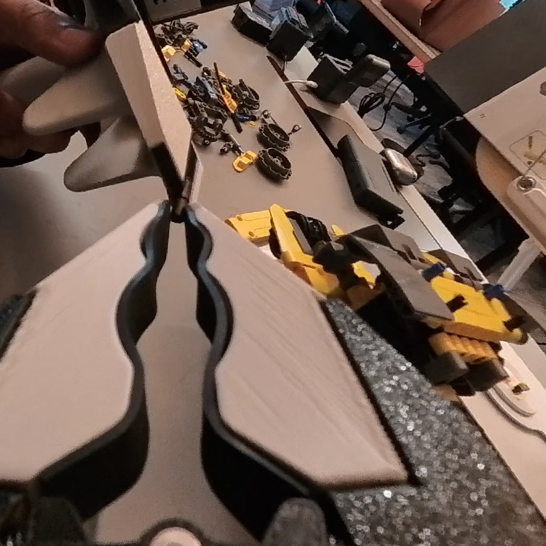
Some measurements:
Range to pixel (x=362, y=387) in cm? No need to be exact.
That's 8 centimetres.
Quick one: depth of pixel (x=248, y=104) in cm? No need to be exact.
53 centimetres or so.
Check whether the distance from the camera to pixel (x=369, y=307) exceeds 10 centimetres.
yes
Along the viewing direction, how far away is pixel (x=276, y=5) in cm? No need to be exact.
Around 89 centimetres.
how far between pixel (x=362, y=387) and pixel (x=369, y=307)
Report lengths in cm. No need to be exact.
Approximately 14 centimetres.
Need depth of pixel (x=409, y=54) from the camera. Report lengths in cm. No need to be exact.
The depth is 214 centimetres.
Report the depth value at pixel (x=406, y=408). Report lengths in cm. No need to be exact.
It's about 8 centimetres away.
i need the depth for pixel (x=374, y=360)
Report lengths in cm. No need to be exact.
Roughly 9 centimetres.
